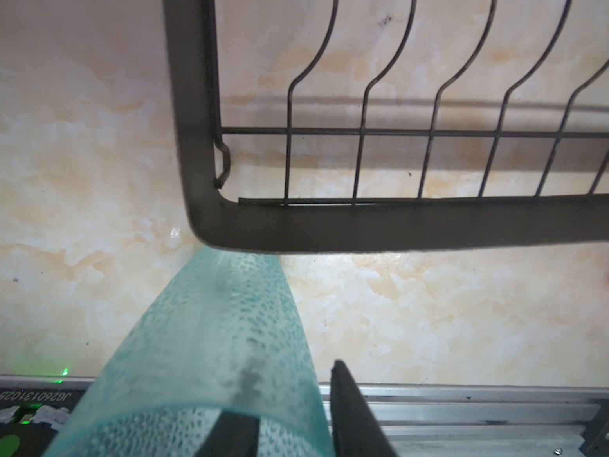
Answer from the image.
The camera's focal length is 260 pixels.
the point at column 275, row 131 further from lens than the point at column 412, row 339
No
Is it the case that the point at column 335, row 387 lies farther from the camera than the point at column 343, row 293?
No
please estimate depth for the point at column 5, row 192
14 centimeters
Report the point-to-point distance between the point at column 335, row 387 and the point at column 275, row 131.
12 centimeters
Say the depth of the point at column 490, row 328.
22 centimeters
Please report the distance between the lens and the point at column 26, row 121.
13 centimeters
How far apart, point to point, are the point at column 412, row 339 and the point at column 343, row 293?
8 centimeters
